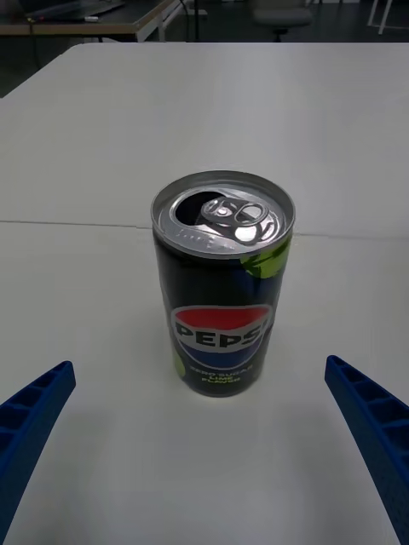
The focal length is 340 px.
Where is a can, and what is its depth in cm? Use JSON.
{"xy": [223, 281], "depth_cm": 11.5}
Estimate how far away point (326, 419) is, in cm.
17.1
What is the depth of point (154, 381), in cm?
18.6
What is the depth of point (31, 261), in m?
0.252
